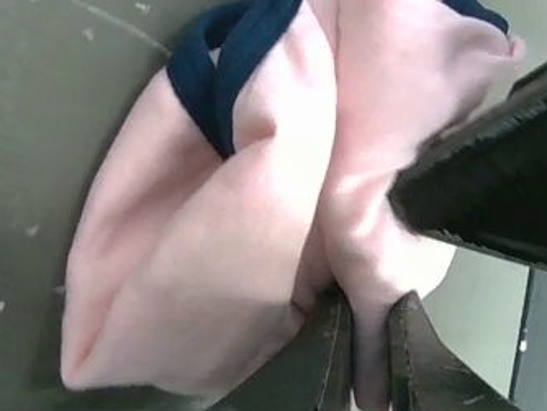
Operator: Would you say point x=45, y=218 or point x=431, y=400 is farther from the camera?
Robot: Point x=45, y=218.
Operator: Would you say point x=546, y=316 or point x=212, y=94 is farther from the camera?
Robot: Point x=546, y=316.
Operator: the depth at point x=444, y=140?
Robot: 11.5 centimeters.
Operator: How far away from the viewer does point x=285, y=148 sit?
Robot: 11.1 centimeters.
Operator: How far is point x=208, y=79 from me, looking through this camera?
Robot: 11.4 centimeters.
